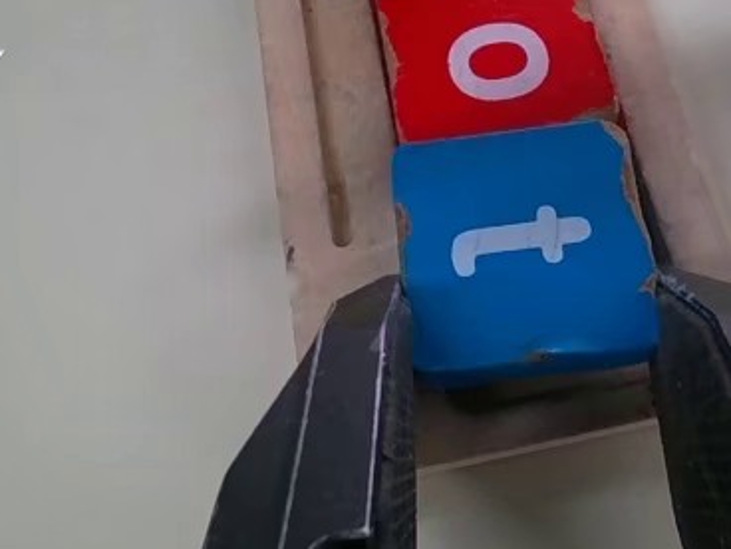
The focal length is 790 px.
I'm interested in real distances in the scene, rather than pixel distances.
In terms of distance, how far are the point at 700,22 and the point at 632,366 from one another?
0.062 m

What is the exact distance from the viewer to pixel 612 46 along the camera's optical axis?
117 millimetres

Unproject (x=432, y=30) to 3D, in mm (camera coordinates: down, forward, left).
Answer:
(-35, 112, -10)

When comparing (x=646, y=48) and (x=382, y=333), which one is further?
(x=646, y=48)

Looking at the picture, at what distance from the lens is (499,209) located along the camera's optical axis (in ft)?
0.318

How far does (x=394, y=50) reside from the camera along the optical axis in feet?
0.368

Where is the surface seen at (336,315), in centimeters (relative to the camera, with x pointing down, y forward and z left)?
(0.4, 8.5, 0.3)

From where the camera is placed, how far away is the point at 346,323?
82mm

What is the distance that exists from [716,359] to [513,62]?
5.5cm

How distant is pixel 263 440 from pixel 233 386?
0.050 meters

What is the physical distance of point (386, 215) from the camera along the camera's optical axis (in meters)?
0.110

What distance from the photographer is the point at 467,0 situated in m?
0.112

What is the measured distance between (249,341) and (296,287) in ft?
0.051

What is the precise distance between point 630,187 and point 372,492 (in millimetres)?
55

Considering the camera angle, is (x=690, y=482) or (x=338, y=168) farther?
(x=338, y=168)

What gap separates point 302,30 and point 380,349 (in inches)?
2.61

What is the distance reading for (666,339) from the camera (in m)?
0.083

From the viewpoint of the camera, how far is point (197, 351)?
11.9cm

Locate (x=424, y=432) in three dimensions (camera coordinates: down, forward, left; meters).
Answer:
(0.020, 0.102, -0.008)

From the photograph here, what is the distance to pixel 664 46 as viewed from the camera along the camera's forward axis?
0.122 meters
